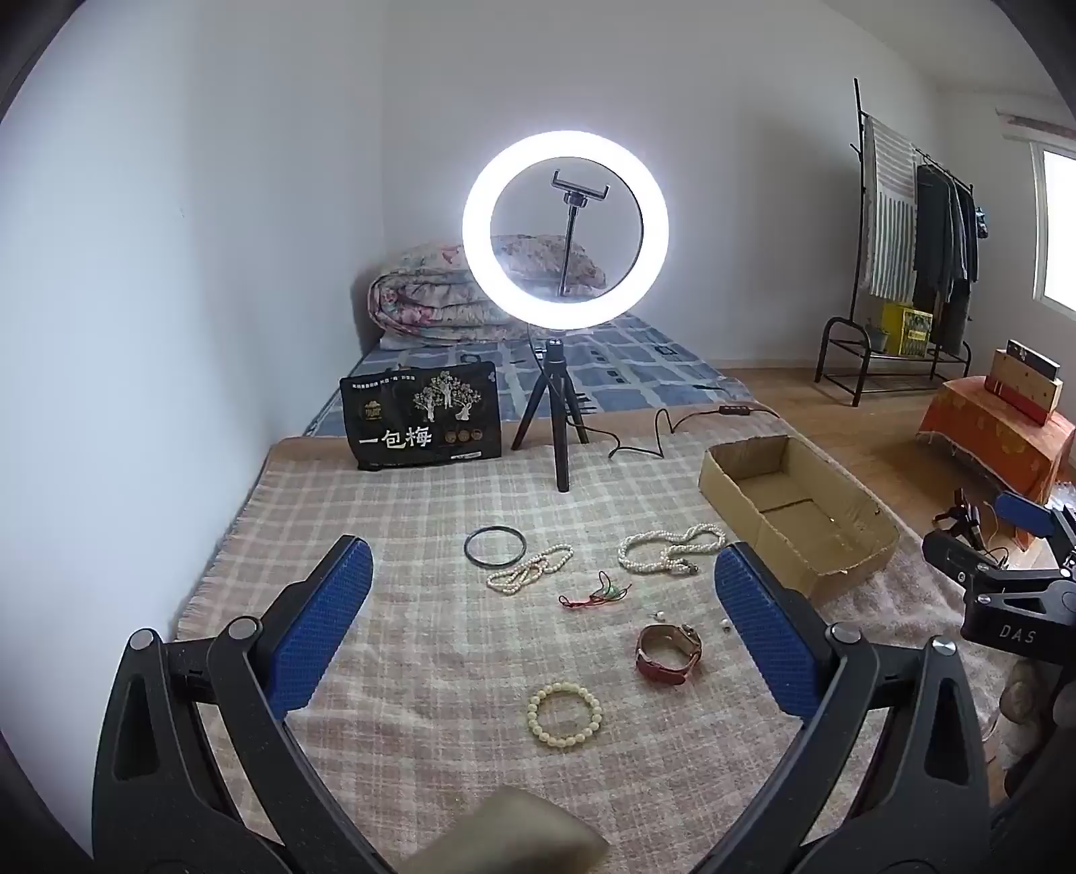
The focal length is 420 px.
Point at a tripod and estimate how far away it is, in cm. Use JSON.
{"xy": [555, 377], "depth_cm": 56.7}
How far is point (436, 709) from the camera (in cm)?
27.4
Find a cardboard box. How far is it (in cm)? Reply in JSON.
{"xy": [816, 529], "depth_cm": 44.0}
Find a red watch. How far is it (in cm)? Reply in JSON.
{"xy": [681, 635], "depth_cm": 32.3}
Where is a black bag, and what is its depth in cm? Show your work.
Pixel: (409, 417)
Edges: (416, 368), (426, 463)
Apparent span = sqrt((426 - 416)^2 + (463 - 368)^2) = 96 px
Actual span: about 14.4 cm
Distance from the camera = focal length * actual span / apparent span = 420 * 14.4 / 96 = 63.0 cm
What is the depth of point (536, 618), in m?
0.367
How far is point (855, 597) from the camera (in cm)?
33.5
